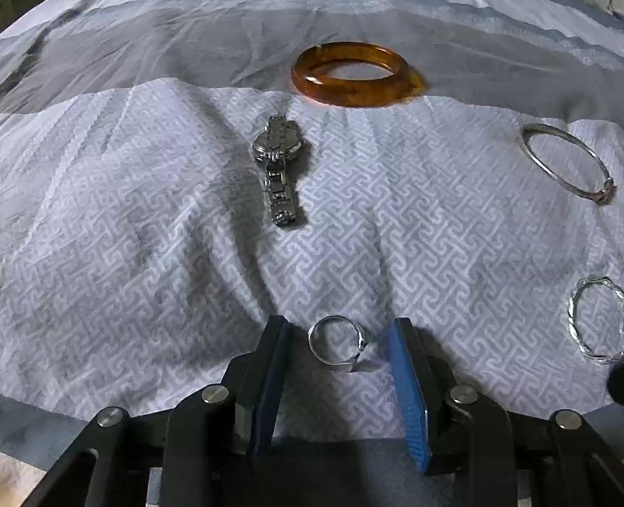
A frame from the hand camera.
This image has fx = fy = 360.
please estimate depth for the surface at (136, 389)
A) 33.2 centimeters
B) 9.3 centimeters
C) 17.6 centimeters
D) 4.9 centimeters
B)
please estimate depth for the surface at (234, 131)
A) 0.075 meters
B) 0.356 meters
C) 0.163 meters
C)
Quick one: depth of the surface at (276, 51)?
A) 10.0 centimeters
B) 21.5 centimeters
B)
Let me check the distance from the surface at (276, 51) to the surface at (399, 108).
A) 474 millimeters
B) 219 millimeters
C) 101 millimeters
C)
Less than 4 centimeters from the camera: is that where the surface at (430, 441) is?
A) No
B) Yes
A)
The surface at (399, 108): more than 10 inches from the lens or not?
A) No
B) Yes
A)
